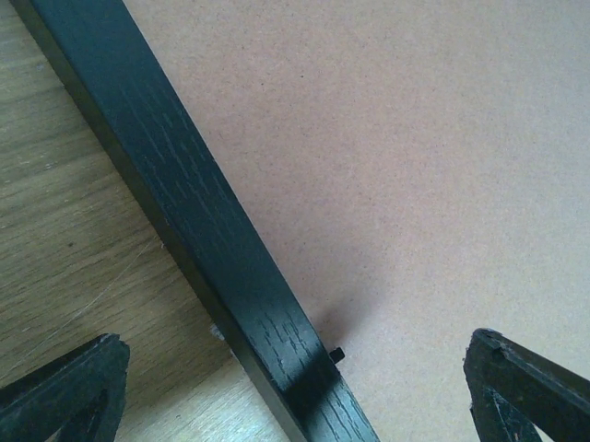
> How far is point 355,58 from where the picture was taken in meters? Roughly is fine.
0.15
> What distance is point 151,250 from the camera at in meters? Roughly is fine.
0.11
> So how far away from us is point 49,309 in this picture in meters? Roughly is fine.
0.09
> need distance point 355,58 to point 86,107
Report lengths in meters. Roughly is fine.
0.10
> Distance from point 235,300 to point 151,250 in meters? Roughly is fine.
0.03
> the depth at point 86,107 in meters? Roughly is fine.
0.09
